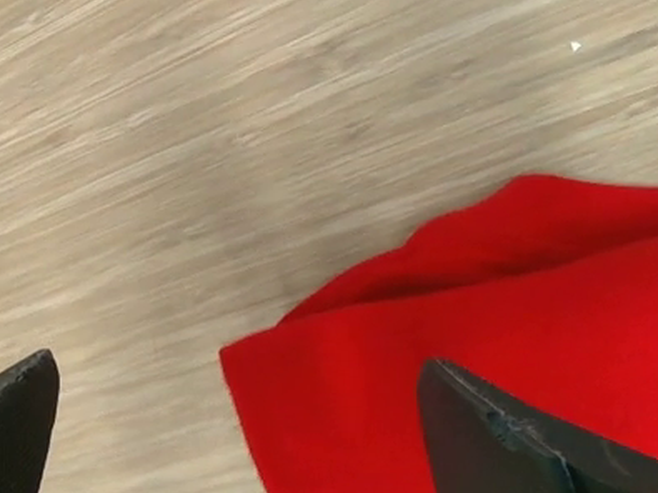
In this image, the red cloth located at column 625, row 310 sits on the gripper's right.
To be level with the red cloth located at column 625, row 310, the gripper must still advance 1.9 centimetres.
